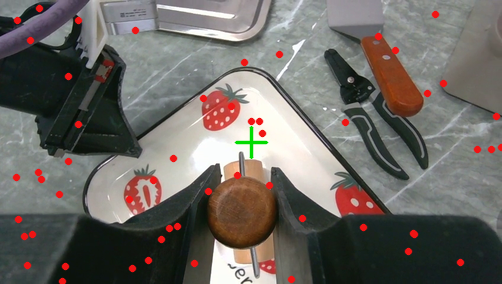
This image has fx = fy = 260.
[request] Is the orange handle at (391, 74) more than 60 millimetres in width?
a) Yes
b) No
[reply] b
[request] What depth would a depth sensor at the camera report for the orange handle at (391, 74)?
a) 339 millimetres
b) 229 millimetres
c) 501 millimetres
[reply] b
